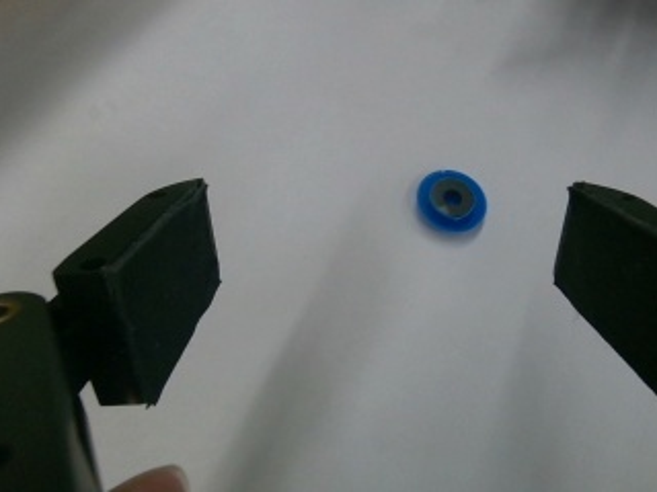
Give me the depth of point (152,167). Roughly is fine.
188 millimetres.

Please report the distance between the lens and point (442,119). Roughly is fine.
It's about 206 millimetres away.

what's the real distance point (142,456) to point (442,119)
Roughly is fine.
About 179 millimetres.

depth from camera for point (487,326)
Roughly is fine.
The depth is 164 millimetres.

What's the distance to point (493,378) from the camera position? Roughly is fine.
About 156 millimetres.

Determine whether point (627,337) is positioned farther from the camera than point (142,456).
no

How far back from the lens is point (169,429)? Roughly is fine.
Looks like 146 millimetres.

